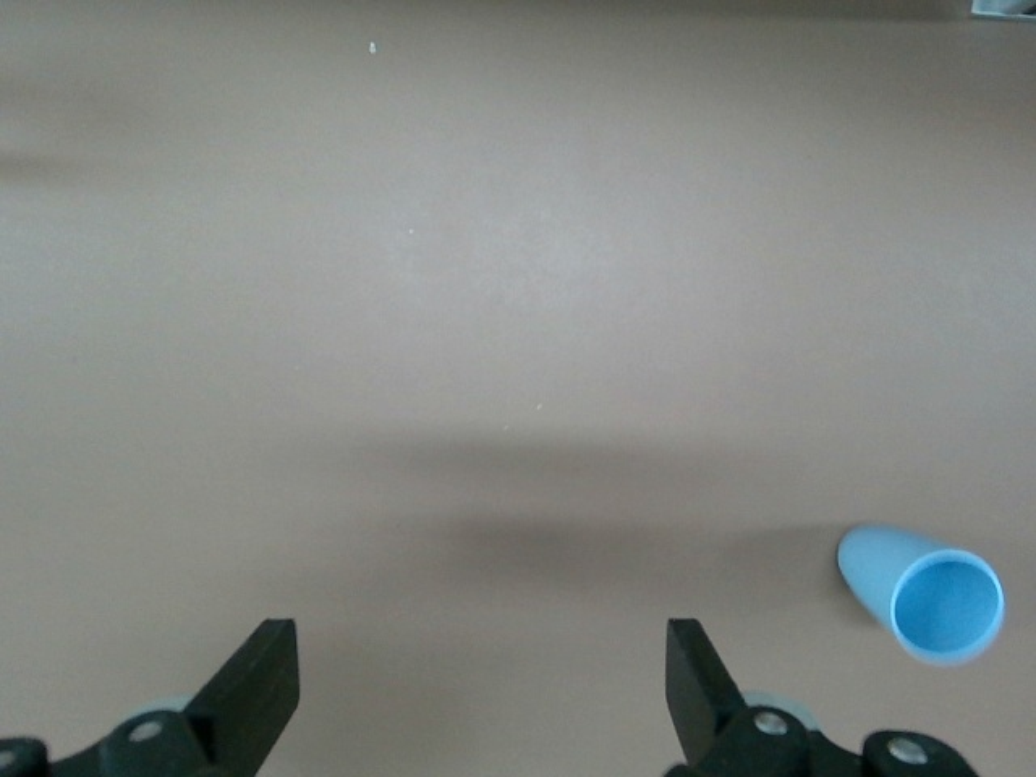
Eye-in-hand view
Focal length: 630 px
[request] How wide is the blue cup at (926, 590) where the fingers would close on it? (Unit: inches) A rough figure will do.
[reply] I'd estimate 3 in.
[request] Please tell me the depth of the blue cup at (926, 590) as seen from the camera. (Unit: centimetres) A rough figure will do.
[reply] It's 52 cm away.
